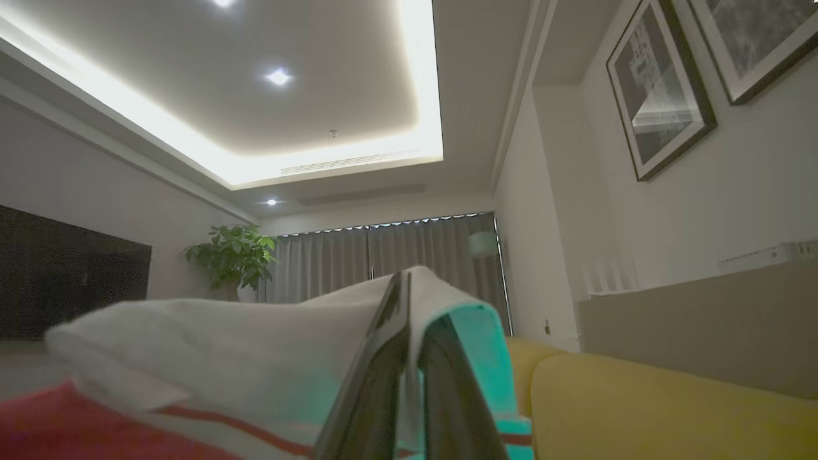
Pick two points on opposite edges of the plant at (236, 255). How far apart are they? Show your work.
Actual size ~ 72.5 cm
Edge pixels: (212, 227), (258, 282)
Apparent size = sqrt((258 - 212)**2 + (282 - 227)**2) = 72 px
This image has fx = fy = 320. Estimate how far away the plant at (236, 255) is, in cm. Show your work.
Depth = focal length * actual size / apparent size = 320 * 72.5 / 72 = 322.2 cm
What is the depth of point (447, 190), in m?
3.736
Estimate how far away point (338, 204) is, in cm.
396.4
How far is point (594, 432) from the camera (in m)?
0.686
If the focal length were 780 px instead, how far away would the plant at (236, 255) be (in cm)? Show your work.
Depth = focal length * actual size / apparent size = 780 * 72.5 / 72 = 785.4 cm
